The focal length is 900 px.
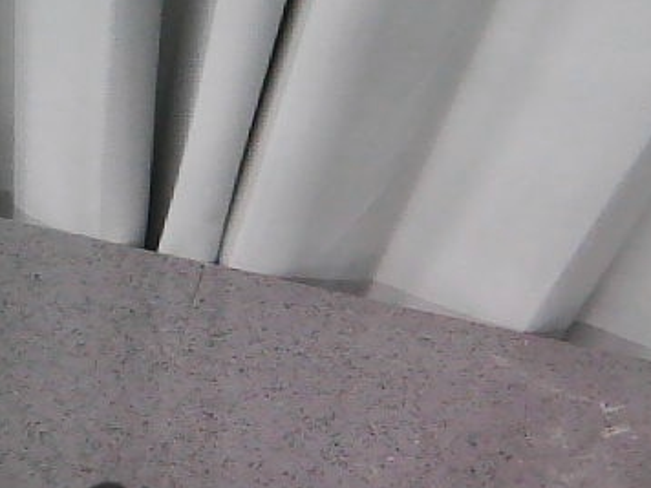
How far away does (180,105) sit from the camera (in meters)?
0.589

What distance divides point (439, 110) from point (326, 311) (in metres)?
0.164

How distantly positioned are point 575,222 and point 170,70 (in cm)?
27.8

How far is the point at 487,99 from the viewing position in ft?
1.905

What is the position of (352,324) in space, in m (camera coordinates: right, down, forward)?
(0.019, 0.058, 0.642)

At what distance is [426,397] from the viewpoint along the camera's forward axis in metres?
0.608

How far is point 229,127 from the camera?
574mm

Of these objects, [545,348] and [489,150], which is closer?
[489,150]

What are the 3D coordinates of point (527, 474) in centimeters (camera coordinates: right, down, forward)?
(13.3, 15.2, 58.0)

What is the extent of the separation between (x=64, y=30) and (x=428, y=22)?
211mm

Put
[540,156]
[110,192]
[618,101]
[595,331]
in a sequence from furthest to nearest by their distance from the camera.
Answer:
1. [595,331]
2. [110,192]
3. [540,156]
4. [618,101]

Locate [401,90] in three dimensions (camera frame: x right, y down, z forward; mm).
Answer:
(48, -96, 569)

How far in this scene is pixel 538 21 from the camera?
0.536 meters

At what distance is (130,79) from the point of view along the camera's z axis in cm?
55.8

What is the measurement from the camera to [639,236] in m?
0.657

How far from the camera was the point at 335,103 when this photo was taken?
1.825ft

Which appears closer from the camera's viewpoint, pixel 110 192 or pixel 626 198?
pixel 626 198

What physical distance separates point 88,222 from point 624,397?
1.328 ft

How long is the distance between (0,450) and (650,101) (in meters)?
0.423

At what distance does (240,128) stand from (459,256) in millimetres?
192

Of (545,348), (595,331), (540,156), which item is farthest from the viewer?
(595,331)

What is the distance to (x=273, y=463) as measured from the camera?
0.548m
